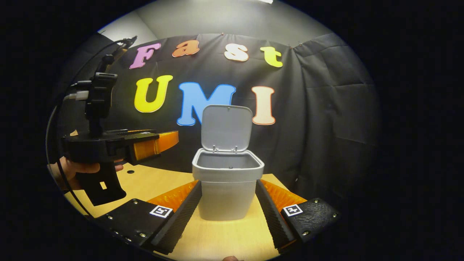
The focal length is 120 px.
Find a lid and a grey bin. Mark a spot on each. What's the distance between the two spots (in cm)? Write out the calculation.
Lid: at (226, 120), depth ≈ 43.9 cm
Grey bin: at (227, 191), depth ≈ 29.1 cm
Offset in the image plane ≈ 24.6 cm
Depth offset = 43.9 − 29.1 = 14.8 cm
Distance = √(offset in the image plane² + depth offset²) = √(24.6² + 14.8²) = 28.7 cm
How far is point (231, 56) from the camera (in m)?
0.671
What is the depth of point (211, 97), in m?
0.673
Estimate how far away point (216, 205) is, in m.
0.301
